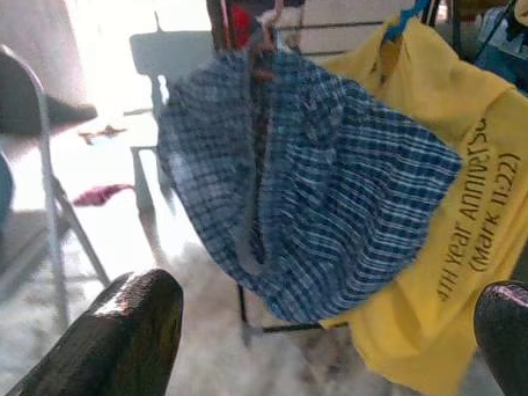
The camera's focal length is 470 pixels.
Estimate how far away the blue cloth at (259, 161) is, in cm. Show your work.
Actual size ≈ 37.9 cm
Opposite edges: (169, 102), (410, 261)
Size in the image = √((410 - 169)² + (261 - 102)²) = 289 px
Depth = focal length × actual size / size in the image = 470 × 37.9 / 289 = 61.6 cm
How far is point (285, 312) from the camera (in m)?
0.677
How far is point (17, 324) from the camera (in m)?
1.238
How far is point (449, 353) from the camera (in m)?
0.678
